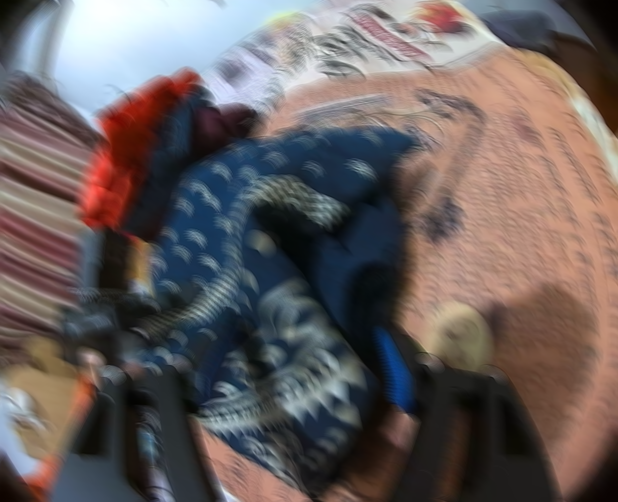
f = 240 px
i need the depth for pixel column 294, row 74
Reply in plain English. The depth of pixel column 294, row 74 is 323 millimeters.
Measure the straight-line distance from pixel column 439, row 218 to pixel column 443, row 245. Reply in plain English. The estimated distance from pixel column 443, row 245 to pixel column 439, row 218 is 20 millimeters.
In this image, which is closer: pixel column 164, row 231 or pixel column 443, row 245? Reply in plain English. Of pixel column 164, row 231 and pixel column 443, row 245, nearest the camera position is pixel column 443, row 245.
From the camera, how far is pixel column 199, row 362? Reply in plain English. Looking through the camera, pixel column 199, row 362 is about 72 millimeters away.
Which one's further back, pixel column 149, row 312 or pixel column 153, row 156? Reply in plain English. Comparing pixel column 149, row 312 with pixel column 153, row 156, the object at greater depth is pixel column 153, row 156.
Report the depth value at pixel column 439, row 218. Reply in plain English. The camera depth at pixel column 439, row 218 is 115 millimeters.
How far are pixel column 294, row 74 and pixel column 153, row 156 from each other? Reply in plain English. Between pixel column 294, row 74 and pixel column 153, row 156, the distance is 271 millimeters.
